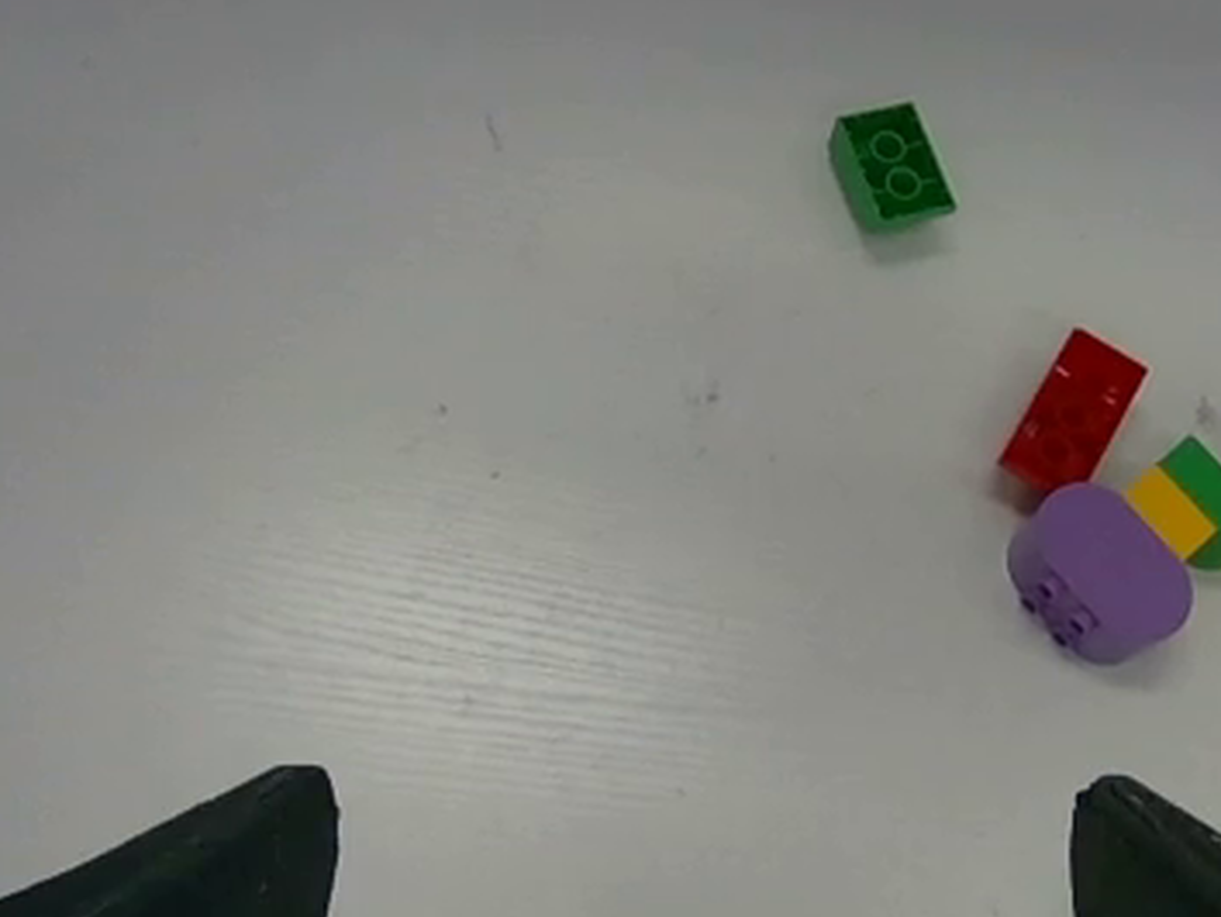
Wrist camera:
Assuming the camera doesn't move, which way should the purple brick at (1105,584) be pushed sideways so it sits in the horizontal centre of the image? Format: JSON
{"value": "left"}
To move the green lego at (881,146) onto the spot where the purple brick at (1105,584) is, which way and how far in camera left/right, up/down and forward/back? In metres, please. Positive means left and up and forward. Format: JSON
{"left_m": -0.070, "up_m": -0.165, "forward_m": -0.049}
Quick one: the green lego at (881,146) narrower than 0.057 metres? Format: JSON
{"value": true}
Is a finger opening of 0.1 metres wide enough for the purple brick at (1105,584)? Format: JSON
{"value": true}
